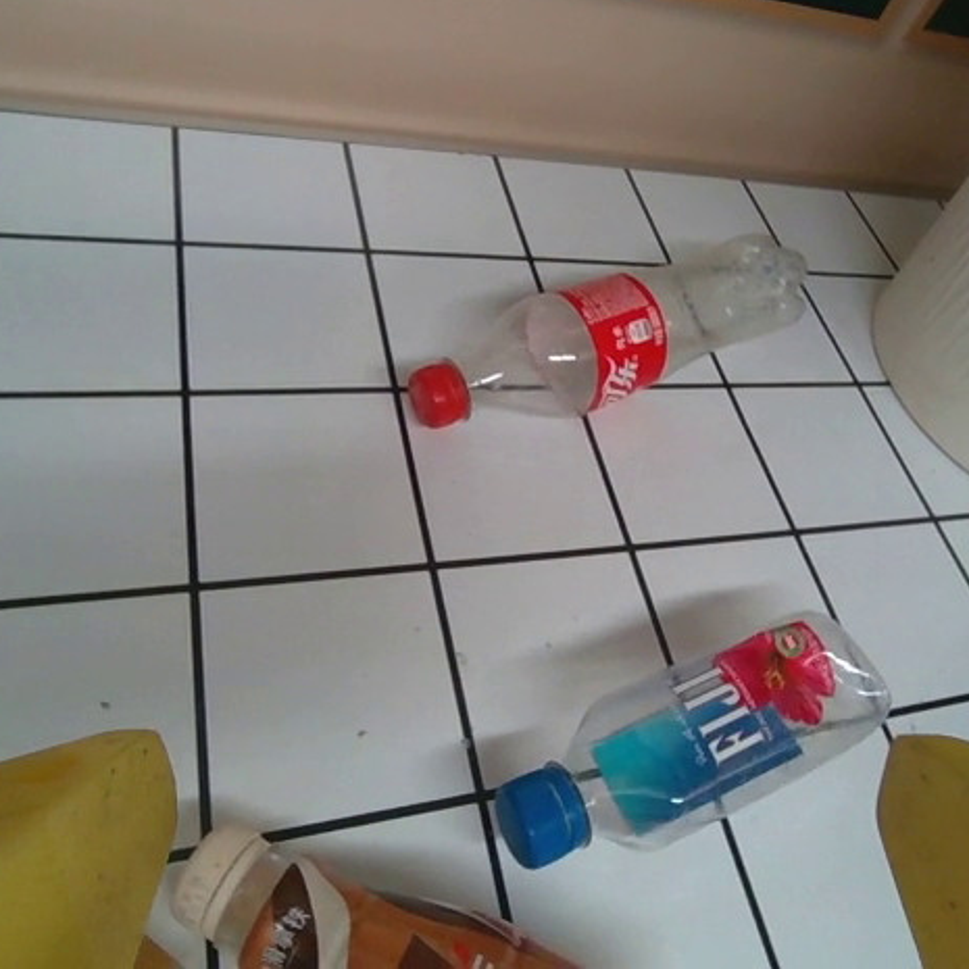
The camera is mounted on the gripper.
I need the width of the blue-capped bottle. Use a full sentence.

Measured across, the blue-capped bottle comes to 56 mm.

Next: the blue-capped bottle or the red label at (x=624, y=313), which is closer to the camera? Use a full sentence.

Out of the blue-capped bottle and the red label at (x=624, y=313), closest to the camera is the blue-capped bottle.

